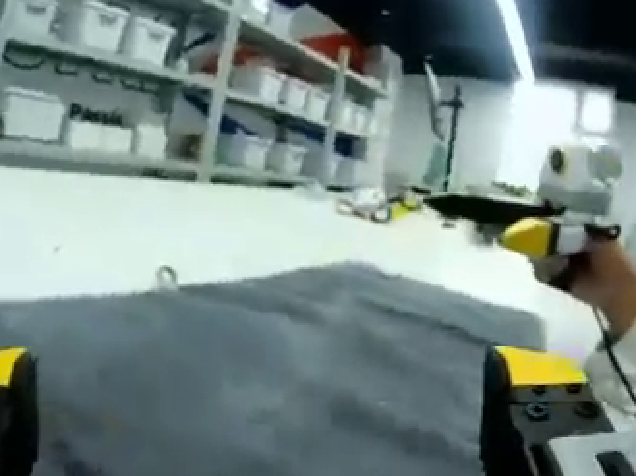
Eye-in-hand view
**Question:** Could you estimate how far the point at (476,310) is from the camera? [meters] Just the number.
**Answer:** 0.520

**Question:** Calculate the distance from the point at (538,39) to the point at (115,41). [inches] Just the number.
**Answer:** 181.7

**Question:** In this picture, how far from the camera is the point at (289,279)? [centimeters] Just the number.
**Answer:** 52.0

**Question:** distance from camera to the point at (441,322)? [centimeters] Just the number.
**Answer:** 45.7

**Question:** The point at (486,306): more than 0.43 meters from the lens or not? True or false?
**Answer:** true

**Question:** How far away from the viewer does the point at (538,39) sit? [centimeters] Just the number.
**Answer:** 405.1

